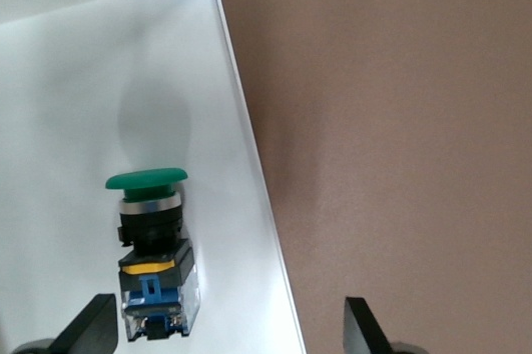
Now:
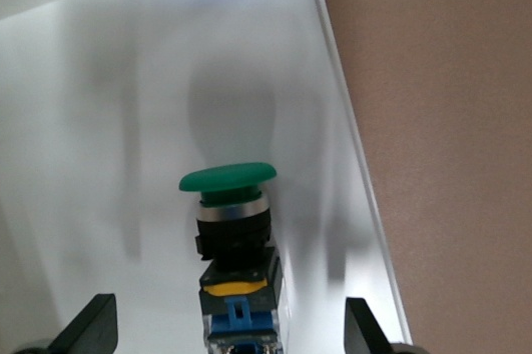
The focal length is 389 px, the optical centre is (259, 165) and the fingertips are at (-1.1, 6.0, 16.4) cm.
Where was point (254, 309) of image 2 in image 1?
[164, 285]
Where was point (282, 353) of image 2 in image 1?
[186, 322]
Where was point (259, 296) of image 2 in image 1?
[168, 275]
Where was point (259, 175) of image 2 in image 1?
[173, 177]
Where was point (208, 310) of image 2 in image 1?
[126, 287]
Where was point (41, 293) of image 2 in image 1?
out of view
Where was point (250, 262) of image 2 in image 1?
[163, 248]
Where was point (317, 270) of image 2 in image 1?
[223, 258]
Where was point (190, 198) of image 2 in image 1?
[115, 195]
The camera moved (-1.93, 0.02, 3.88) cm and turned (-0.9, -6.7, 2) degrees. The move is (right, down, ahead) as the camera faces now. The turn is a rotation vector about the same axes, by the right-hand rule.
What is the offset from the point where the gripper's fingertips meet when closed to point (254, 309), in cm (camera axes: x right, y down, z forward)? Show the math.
Same point in image 1: (164, 285)
Lens distortion: small
Without the rotation = (164, 285) rotated by (0.9, 6.7, -2) degrees = (215, 278)
Shift in x = 215 - 254 = -39 px
Pixels from centre = 215 - 259 = -44 px
Depth = (focal length · move right - pixels from centre · move ahead) / shift = (389 · (-1.93) - (-44) · 3.88) / (-39) = (-750.77 - (-170.72)) / (-39) = -580.05 / (-39) = 14.9 cm
Right of the camera = (x - centre x) · depth / focal length = (254 - 259) · 14.9 / 389 = -0.2 cm
Down from the camera = (y - centre y) · depth / focal length = (309 - 165) · 14.9 / 389 = 5.5 cm
Offset = (right, down, depth) - fingertips = (-0.2, 5.5, 14.9) - (-1.1, 6.0, 16.4) = (0.9, -0.5, -1.5) cm
Is that point where the fingertips would close? yes
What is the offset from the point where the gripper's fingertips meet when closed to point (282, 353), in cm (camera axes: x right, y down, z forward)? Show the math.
Same point in image 1: (186, 322)
Lens distortion: small
Without the rotation = (186, 322) rotated by (0.9, 6.7, -2) degrees = (238, 314)
Shift in x = 238 - 282 = -44 px
Pixels from centre = 238 - 259 = -21 px
Depth = (focal length · move right - pixels from centre · move ahead) / shift = (389 · (-1.93) - (-21) · 3.88) / (-44) = (-750.77 - (-81.48)) / (-44) = -669.29 / (-44) = 15.2 cm
Right of the camera = (x - centre x) · depth / focal length = (282 - 259) · 15.2 / 389 = 0.9 cm
Down from the camera = (y - centre y) · depth / focal length = (353 - 165) · 15.2 / 389 = 7.3 cm
Offset = (right, down, depth) - fingertips = (0.9, 7.3, 15.2) - (-1.1, 6.0, 16.4) = (2.0, 1.3, -1.2) cm
Is that point where the fingertips would close? maybe
